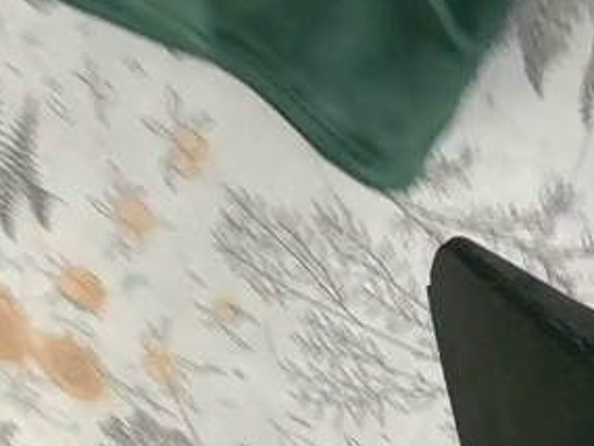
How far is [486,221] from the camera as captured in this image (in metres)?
0.24

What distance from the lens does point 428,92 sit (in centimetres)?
20.9

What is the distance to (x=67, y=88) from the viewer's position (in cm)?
27.4

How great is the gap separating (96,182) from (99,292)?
44mm

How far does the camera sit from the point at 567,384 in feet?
0.32

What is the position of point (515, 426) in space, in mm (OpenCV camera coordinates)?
(26, 24, 115)

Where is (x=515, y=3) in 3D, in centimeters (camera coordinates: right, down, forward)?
(4.7, -4.8, 19.7)

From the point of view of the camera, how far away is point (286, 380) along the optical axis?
29.1 centimetres

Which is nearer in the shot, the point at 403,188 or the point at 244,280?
the point at 403,188

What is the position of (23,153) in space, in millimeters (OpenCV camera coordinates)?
(-92, -23, 295)

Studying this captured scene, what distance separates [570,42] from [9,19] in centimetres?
16.6

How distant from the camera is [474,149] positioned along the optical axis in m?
0.23

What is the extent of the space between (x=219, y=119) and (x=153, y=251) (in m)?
0.06

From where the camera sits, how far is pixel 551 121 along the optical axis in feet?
0.71

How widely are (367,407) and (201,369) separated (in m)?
0.06

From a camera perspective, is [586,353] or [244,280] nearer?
[586,353]

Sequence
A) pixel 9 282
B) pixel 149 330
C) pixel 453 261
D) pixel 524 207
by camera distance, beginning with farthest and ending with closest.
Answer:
pixel 9 282 > pixel 149 330 > pixel 524 207 > pixel 453 261

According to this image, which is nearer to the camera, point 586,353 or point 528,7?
point 586,353

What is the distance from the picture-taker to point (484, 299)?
0.13m

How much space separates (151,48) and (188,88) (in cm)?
1.6

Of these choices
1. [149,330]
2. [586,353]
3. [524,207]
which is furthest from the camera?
[149,330]

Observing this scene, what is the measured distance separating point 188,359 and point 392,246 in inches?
3.65

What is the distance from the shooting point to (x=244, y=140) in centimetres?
25.5
